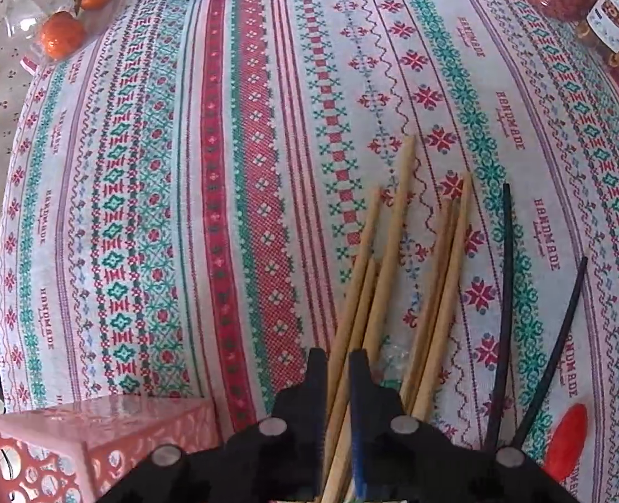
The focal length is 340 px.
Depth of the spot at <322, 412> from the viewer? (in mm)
85 millimeters.
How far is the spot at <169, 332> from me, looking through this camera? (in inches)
6.5 inches.
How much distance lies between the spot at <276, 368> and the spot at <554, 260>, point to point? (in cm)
15.4 centimeters.
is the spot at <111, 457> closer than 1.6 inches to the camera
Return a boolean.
False
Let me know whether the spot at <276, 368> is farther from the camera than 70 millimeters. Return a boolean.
True
